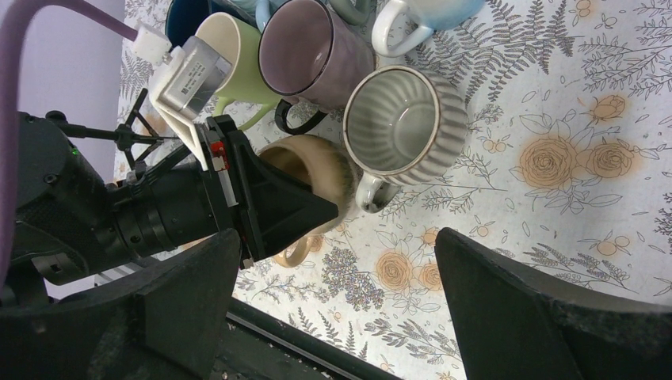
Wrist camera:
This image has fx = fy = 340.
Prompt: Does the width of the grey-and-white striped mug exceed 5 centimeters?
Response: Yep.

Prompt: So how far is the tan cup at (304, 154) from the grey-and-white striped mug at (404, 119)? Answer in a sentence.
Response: As the crow flies, the tan cup at (304, 154) to the grey-and-white striped mug at (404, 119) is 11.1 centimeters.

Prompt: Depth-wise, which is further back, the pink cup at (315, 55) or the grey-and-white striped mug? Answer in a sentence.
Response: Measured from the camera, the farther of the pink cup at (315, 55) and the grey-and-white striped mug is the pink cup.

